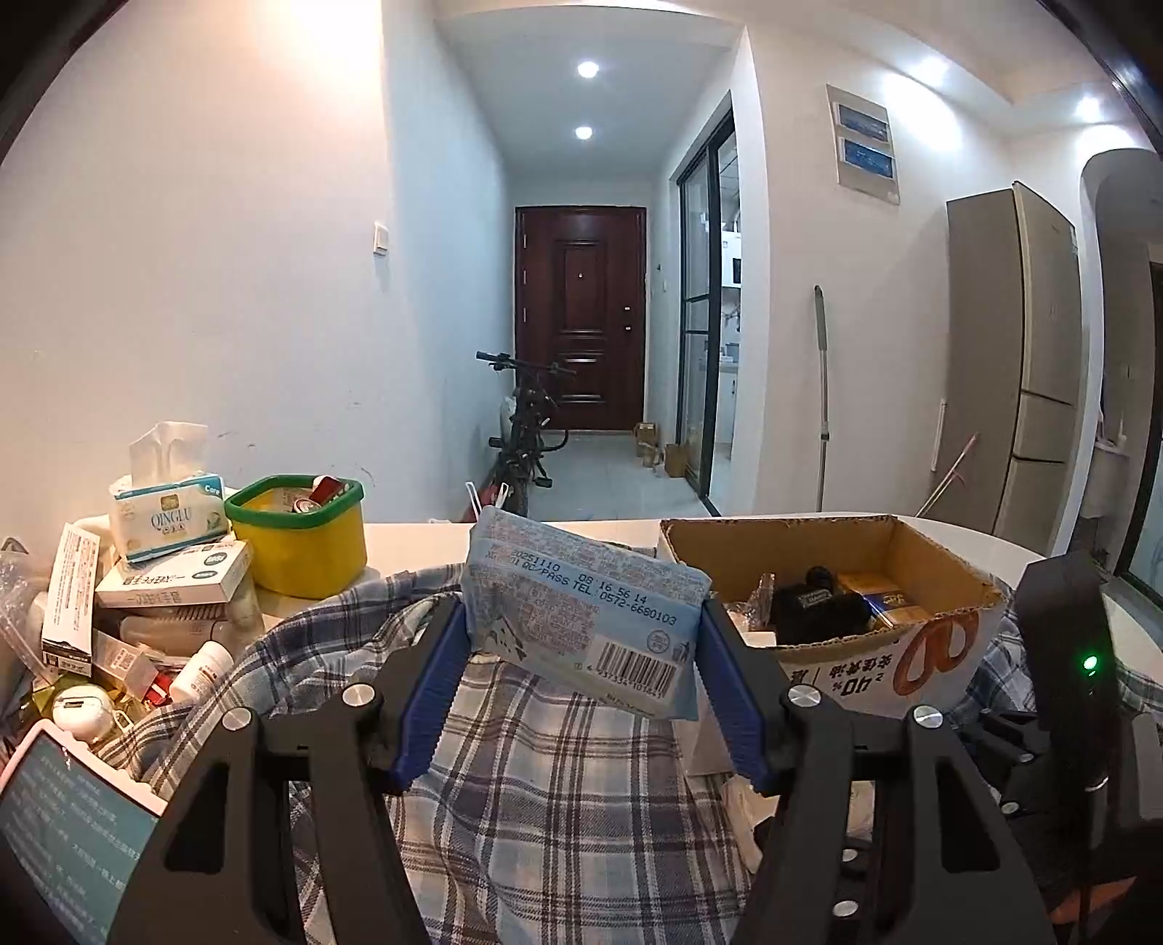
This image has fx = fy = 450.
**Question:** Where, left or right, would the box @ 886,671 be in a top-bottom flipped copy of the picture?
a. left
b. right
**Answer:** b

**Question:** If the camera panned left, would the box @ 886,671's distance from the centre of the view grow?
a. yes
b. no
**Answer:** a

